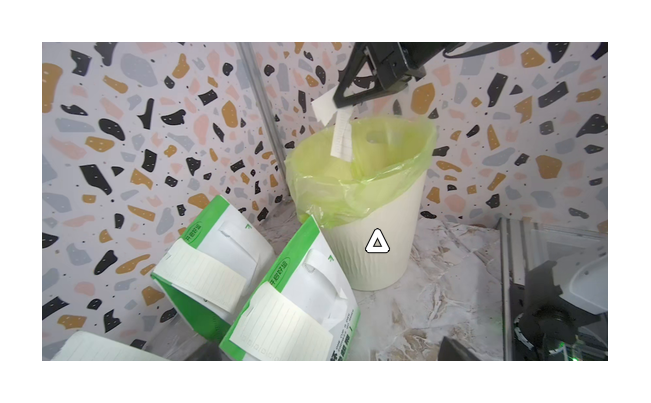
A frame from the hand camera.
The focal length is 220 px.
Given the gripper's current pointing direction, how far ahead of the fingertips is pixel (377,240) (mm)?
293 millimeters.
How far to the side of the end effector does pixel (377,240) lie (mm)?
Right by 87 millimeters.
